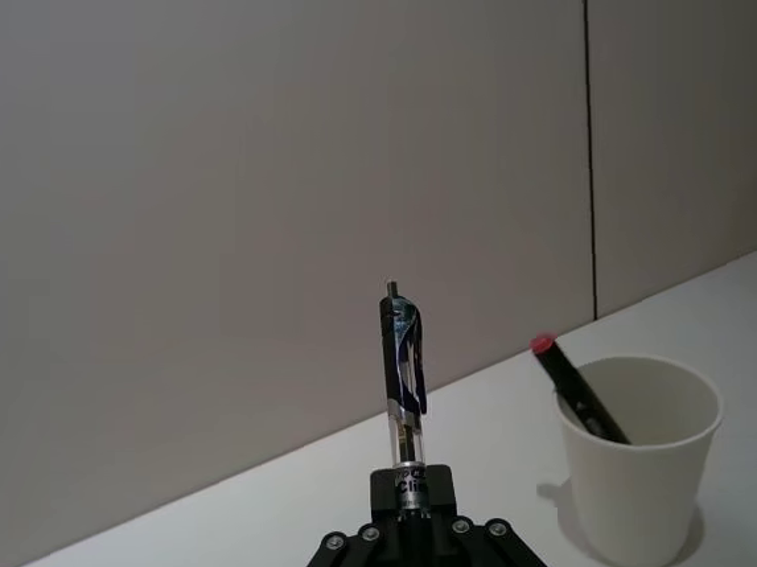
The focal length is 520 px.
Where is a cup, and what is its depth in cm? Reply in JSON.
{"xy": [633, 489], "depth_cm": 27.6}
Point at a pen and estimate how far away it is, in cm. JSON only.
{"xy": [571, 386], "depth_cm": 30.4}
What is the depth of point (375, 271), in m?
0.46
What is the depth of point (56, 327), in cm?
36.4
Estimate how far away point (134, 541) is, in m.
0.41
